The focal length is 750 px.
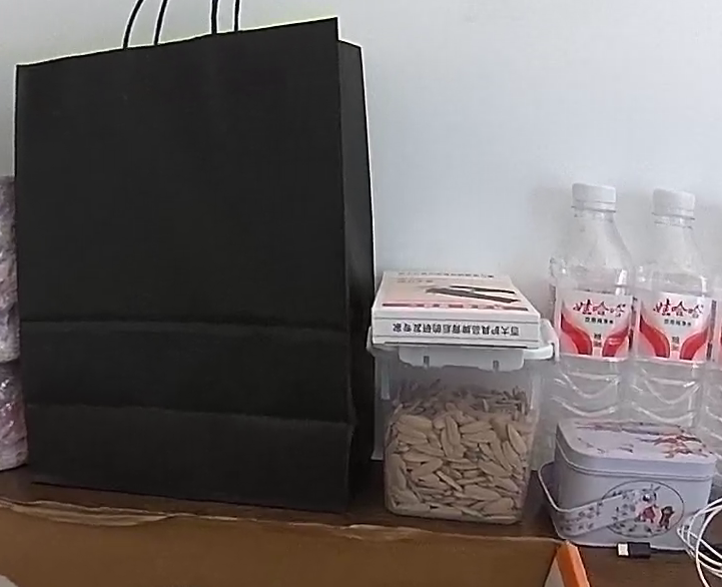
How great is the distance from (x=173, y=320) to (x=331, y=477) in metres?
0.153

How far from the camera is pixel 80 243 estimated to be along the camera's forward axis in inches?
20.08

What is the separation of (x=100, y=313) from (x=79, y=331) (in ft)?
0.074

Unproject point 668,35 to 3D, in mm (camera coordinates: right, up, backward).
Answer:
(242, 212, -527)

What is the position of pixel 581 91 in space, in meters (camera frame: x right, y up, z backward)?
(0.170, 0.160, -0.544)

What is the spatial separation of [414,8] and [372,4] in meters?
0.032

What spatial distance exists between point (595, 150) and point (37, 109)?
0.412 m

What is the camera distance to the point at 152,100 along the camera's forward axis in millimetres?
493

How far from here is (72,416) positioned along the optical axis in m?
0.525

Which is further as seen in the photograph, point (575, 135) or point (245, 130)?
point (575, 135)

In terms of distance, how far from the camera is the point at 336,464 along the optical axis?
1.609ft

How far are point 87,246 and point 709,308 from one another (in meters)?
0.450

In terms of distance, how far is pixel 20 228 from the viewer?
51.6cm

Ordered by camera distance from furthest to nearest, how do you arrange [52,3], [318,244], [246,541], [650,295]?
[52,3] → [650,295] → [318,244] → [246,541]

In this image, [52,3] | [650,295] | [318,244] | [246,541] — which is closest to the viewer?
[246,541]

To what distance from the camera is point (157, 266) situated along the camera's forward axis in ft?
1.645

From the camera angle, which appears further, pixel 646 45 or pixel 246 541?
pixel 646 45

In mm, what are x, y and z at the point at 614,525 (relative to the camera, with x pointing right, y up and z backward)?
(167, -139, -444)

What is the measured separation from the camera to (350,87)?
1.589ft

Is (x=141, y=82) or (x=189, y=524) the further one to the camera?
(x=141, y=82)

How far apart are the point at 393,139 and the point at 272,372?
0.683 ft

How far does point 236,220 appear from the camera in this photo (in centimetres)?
48.6

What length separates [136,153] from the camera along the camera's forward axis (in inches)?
19.57
